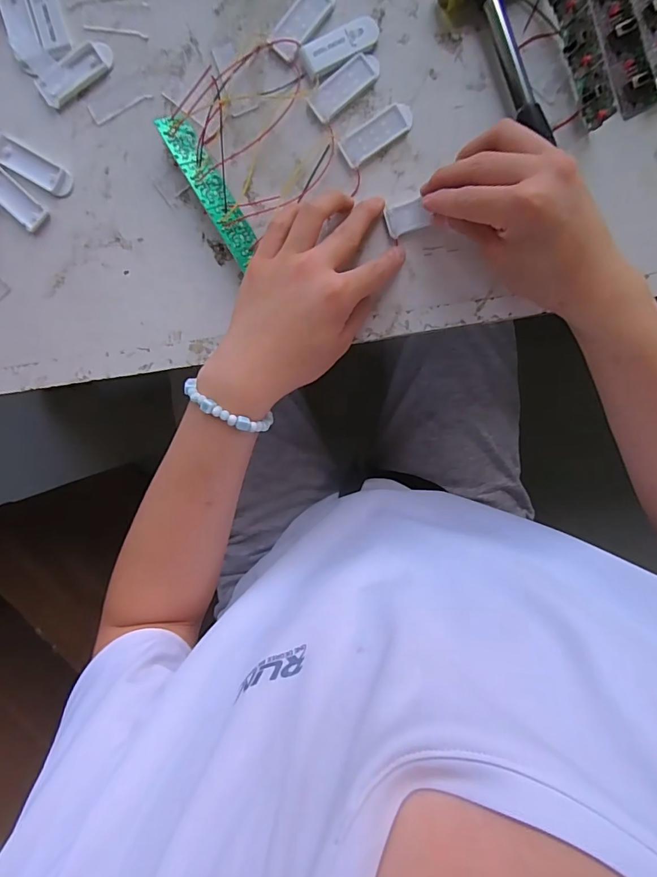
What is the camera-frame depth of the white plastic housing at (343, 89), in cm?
32.2
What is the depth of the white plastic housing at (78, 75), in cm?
32.3
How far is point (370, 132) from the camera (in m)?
0.32
